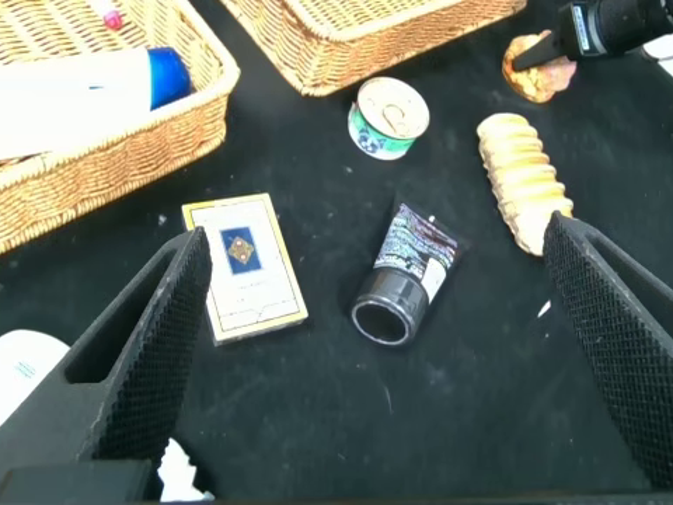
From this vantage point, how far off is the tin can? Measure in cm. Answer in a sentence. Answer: The depth is 37.6 cm.
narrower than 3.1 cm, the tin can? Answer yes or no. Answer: No
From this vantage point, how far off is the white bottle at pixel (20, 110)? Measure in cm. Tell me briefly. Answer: Roughly 27.2 cm.
